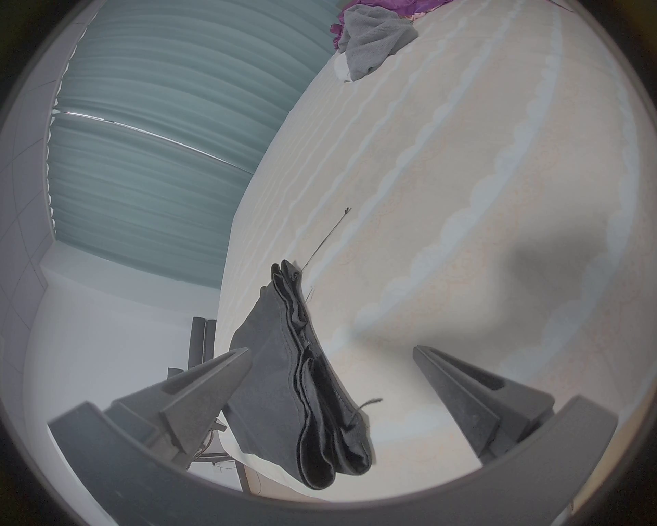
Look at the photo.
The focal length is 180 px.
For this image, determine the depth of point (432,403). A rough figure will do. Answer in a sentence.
The z-distance from the camera to point (432,403) is 7 cm.
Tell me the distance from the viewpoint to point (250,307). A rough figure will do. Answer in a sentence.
Relative to the camera, point (250,307) sits at a depth of 34 cm.
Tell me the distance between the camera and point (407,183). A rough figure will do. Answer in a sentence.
From the viewpoint of this photo, point (407,183) is 12 cm away.
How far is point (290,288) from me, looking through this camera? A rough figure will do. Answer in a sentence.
The distance from the camera to point (290,288) comes out to 20 cm.
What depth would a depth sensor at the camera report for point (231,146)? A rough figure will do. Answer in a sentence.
From the viewpoint of this photo, point (231,146) is 117 cm away.
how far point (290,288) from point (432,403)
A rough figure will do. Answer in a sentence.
Measured point to point, point (290,288) and point (432,403) are 17 cm apart.
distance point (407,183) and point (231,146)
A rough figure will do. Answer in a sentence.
Point (407,183) and point (231,146) sit about 161 cm from each other.
